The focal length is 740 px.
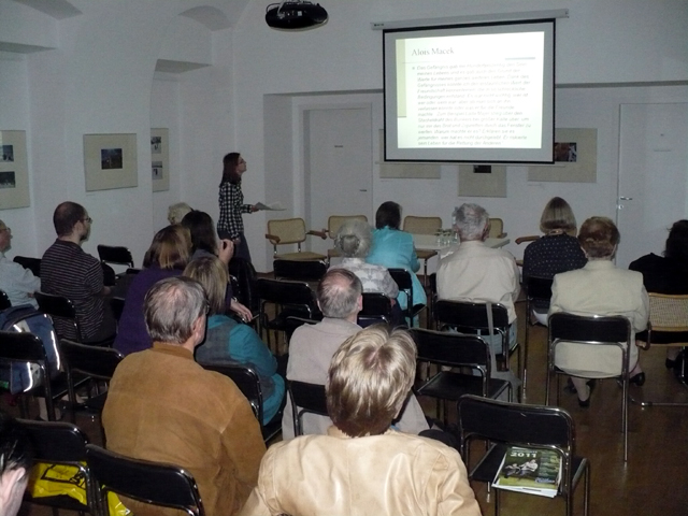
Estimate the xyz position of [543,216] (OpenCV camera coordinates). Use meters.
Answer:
(1.54, -0.32, 5.70)

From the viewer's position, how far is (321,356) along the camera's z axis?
3.21 metres

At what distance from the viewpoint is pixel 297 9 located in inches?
255

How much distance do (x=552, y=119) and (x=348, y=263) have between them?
4.11m

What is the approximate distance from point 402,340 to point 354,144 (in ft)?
26.8

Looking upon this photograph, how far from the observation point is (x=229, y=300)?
4.38 meters

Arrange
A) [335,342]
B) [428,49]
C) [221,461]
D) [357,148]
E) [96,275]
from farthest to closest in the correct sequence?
[357,148] → [428,49] → [96,275] → [335,342] → [221,461]

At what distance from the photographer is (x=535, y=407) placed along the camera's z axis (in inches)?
106

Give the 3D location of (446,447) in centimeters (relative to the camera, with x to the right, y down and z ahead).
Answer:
(25, 47, 183)

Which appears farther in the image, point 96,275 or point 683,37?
point 683,37

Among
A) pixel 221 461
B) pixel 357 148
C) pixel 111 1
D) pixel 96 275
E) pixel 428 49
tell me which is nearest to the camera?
pixel 221 461

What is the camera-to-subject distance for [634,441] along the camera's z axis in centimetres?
440

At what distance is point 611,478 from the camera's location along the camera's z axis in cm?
392

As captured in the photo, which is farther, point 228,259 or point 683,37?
point 683,37

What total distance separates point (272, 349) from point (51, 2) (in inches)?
145

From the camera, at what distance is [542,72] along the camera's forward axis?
795 cm

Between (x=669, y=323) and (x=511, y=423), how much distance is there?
2.45m

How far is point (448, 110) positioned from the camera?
8453 mm

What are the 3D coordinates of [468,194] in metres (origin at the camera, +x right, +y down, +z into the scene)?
(1.57, -0.81, 9.33)

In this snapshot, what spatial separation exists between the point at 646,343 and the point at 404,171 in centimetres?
534

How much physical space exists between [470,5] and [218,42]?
3300 millimetres

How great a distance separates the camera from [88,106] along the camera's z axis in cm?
725

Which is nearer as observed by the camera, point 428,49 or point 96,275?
point 96,275
